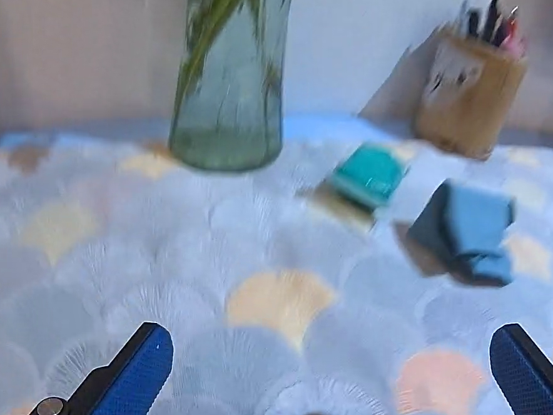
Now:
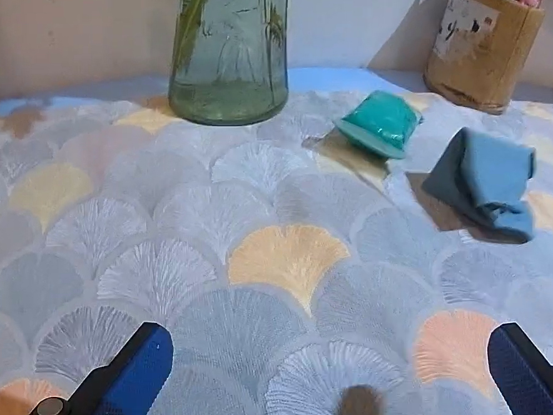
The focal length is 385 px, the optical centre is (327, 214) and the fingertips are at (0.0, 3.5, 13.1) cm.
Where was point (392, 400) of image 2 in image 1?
out of view
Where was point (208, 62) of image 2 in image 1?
[208, 111]
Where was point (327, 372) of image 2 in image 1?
[317, 406]
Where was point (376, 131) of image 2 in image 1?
[364, 183]
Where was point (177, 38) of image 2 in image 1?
[180, 87]
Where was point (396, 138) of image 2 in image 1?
[383, 189]
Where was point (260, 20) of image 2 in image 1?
[258, 71]
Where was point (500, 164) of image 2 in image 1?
[480, 213]
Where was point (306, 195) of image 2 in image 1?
[299, 243]
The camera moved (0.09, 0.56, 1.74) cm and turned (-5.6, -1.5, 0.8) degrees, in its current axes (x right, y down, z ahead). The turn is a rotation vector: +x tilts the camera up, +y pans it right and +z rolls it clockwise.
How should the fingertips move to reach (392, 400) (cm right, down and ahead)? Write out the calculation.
Match in image 1: out of view, so can't triangulate
Depth: about 14.3 cm
Right of the camera: about 2.7 cm
Down from the camera: about 7.6 cm
From the fingertips = (right, down, depth) - fingertips = (2.7, 7.6, 14.3) - (0.0, 3.5, 13.1) = (2.7, 4.1, 1.2) cm
Is that point where the fingertips would close? no
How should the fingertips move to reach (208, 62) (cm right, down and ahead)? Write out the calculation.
Match in image 1: (208, 111)
Lens distortion: too large to triangulate
Depth: about 24.6 cm
Right of the camera: about -8.4 cm
Down from the camera: about -10.6 cm
From the fingertips = (right, down, depth) - fingertips = (-8.4, -10.6, 24.6) - (0.0, 3.5, 13.1) = (-8.4, -14.1, 11.5) cm
Is that point where the fingertips would close? no
